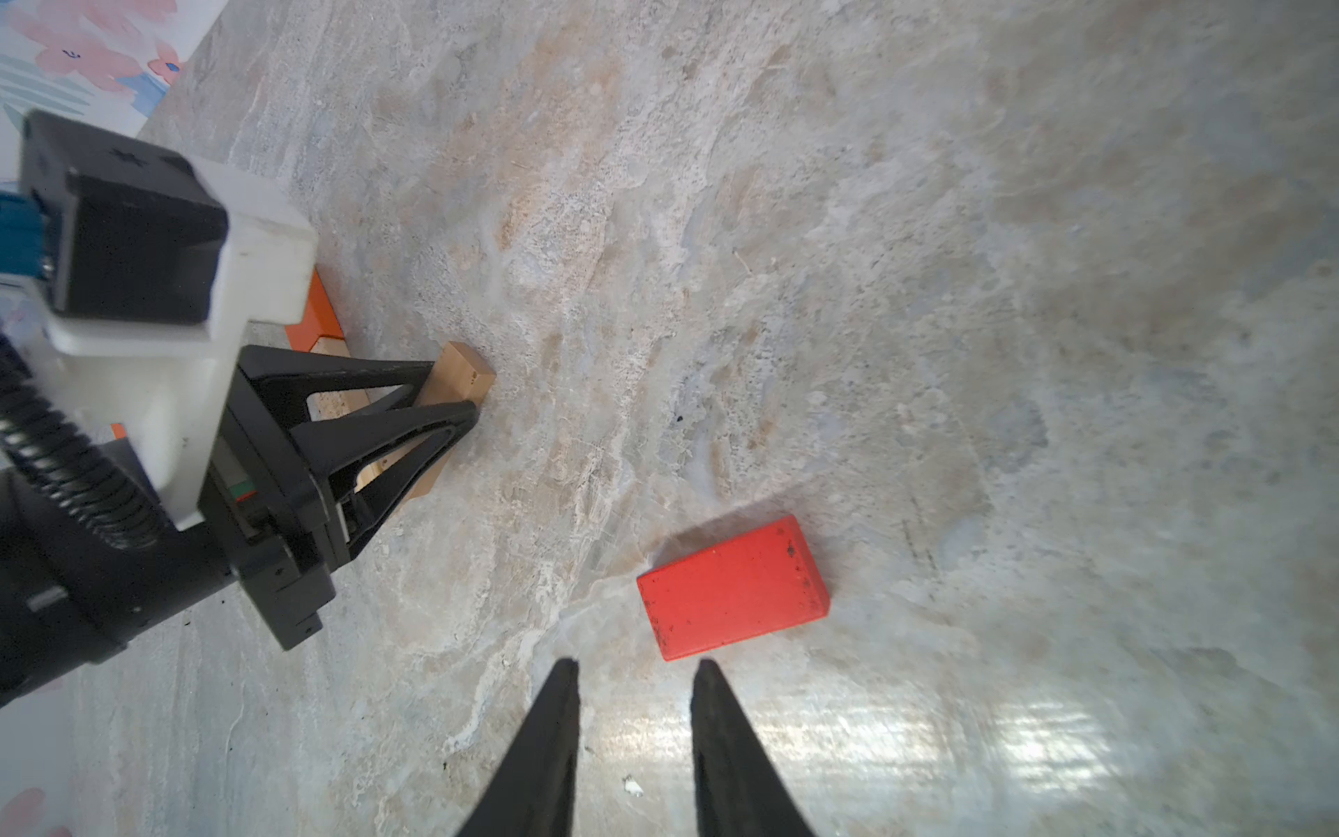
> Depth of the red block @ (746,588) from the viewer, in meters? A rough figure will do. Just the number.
0.16
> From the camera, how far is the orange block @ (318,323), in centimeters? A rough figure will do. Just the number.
28
